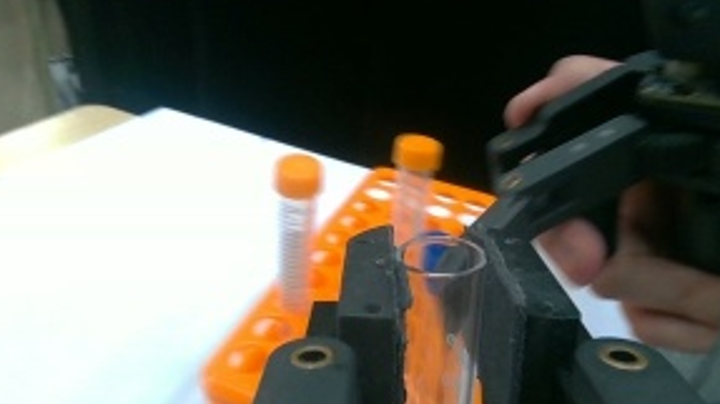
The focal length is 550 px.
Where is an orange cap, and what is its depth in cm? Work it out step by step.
Location: (299, 171)
Endpoints: (277, 175), (319, 175)
Size in the image = 319 - 277 = 42 px
Real size ~ 1.8 cm
Distance from the camera = focal length * real size / size in the image = 550 * 1.8 / 42 = 23.6 cm
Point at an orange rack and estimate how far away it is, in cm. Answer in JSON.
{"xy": [269, 324], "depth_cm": 27.1}
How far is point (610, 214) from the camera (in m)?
0.18
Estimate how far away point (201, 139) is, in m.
0.53
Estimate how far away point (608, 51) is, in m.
0.90
